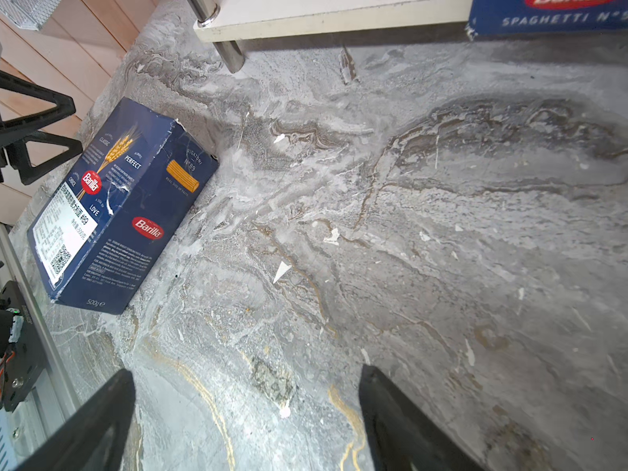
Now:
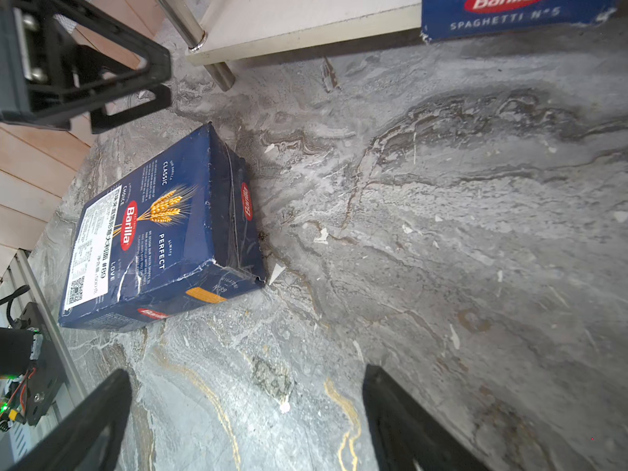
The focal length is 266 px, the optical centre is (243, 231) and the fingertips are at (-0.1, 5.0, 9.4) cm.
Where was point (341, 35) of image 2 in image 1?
[369, 22]
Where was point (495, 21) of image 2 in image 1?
[555, 20]
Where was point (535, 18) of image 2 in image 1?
[602, 20]
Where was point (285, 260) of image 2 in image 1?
[291, 258]
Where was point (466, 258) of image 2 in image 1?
[486, 272]
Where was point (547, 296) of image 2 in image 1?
[570, 318]
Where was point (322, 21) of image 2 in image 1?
[350, 5]
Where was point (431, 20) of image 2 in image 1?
[481, 13]
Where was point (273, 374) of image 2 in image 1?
[274, 377]
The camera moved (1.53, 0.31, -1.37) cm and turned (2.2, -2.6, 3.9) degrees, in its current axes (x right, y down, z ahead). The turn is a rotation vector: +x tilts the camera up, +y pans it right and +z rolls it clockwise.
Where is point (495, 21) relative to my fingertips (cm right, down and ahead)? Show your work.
Same point in image 1: (555, 20)
Lens distortion: small
With the camera's turn undone = (555, 20) rotated by (-2.2, 2.6, -3.9) degrees = (559, 4)
Parallax in x = 559 - 495 = 64 px
Pixels from centre = 559 - 243 = 316 px
Depth = (focal length * move right - pixels from centre * move ahead) / parallax = (266 * 1.53 - 316 * (-1.37)) / 64 = (406.98 - (-432.92)) / 64 = 839.9 / 64 = 13.1 cm
Right of the camera ~ 12.5 cm
Down from the camera ~ -9.7 cm
Offset = (right, down, depth) - fingertips = (12.5, -9.7, 13.1) - (-0.1, 5.0, 9.4) = (12.6, -14.7, 3.7) cm
Would closing now pinch that exact spot? no
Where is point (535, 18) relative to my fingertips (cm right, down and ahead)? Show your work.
Same point in image 1: (602, 20)
Lens distortion: small
With the camera's turn undone = (602, 20) rotated by (-2.2, 2.6, -3.9) degrees = (610, -1)
Parallax in x = 610 - 535 = 75 px
Pixels from centre = 610 - 243 = 367 px
Depth = (focal length * move right - pixels from centre * move ahead) / parallax = (266 * 1.53 - 367 * (-1.37)) / 75 = (406.98 - (-502.79)) / 75 = 909.77 / 75 = 12.1 cm
Right of the camera ~ 13.4 cm
Down from the camera ~ -9.1 cm
Offset = (right, down, depth) - fingertips = (13.4, -9.1, 12.1) - (-0.1, 5.0, 9.4) = (13.5, -14.1, 2.7) cm
Would closing now pinch that exact spot? no
